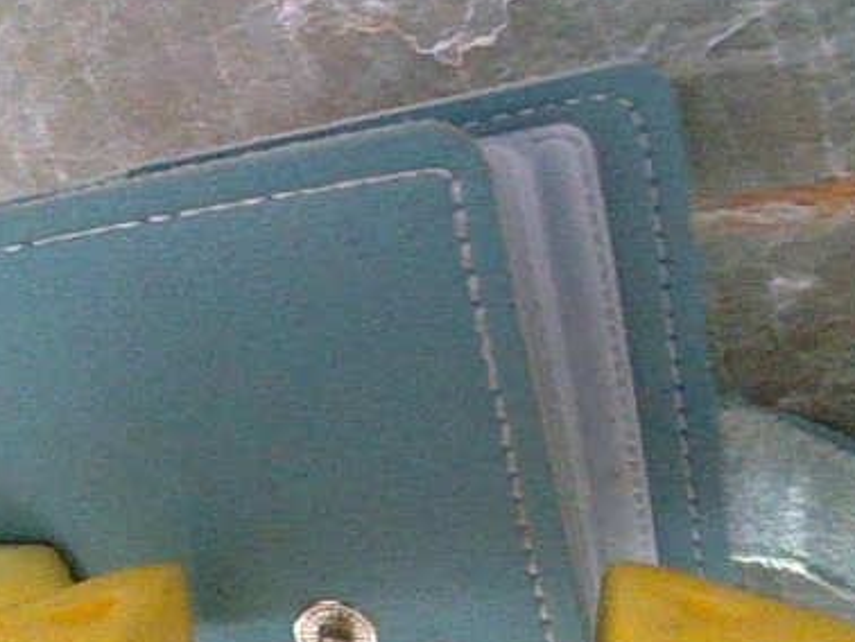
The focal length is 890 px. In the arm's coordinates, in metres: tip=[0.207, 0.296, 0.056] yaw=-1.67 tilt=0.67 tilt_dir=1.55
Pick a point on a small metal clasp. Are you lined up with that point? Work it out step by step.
Small metal clasp: at (335, 634)
Going straight down, the gripper lands at: (392, 603)
Offset right in the image ≈ -0.004 m
Offset up in the image ≈ -0.002 m
Image right, in the arm's axes = (cos(yaw), sin(yaw)) = (cos(-1.67), sin(-1.67)) = (-0.099, -0.995)
Image up, in the arm's axes = (-sin(yaw), cos(yaw)) = (0.995, -0.099)
Move = offset right · image right + offset up · image up = -0.004 · (-0.099, -0.995) + (-0.002) · (0.995, -0.099) = (-0.002, 0.004) m
Goal = tip + move = (0.207, 0.296) + (-0.002, 0.004) = (0.205, 0.300) m
Length of the move = √((-0.002)² + 0.004²) = 0.004 m
Lined up (within 0.02 m)? 0.004 < 0.02, so yes
